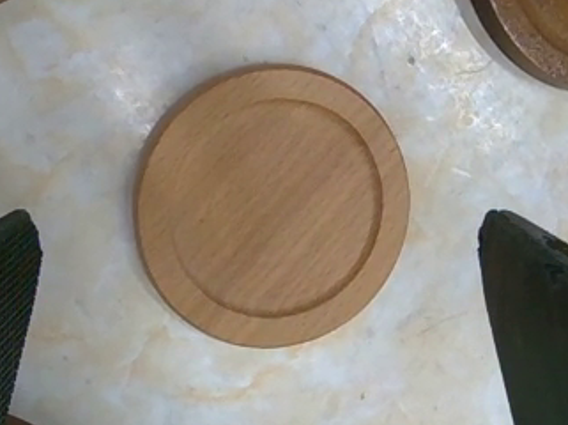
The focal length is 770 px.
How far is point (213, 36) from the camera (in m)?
0.24
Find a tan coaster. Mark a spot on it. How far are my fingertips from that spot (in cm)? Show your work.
Where the fingertips would meet: pixel (258, 232), depth ≈ 14.9 cm
Tan coaster: pixel (275, 176), depth ≈ 24.0 cm
Forward = object depth - fingertip depth = 24.0 - 14.9 = 9.1 cm
Right of the fingertips ≈ 0.5 cm
Down from the fingertips ≈ -0.6 cm
Straight-line distance = sqrt(forward^2 + right^2 + down^2) = sqrt(9.1^2 + 0.5^2 + (-0.6)^2) = 9.1 cm
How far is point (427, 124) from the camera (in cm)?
25.8
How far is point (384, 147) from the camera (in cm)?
24.7
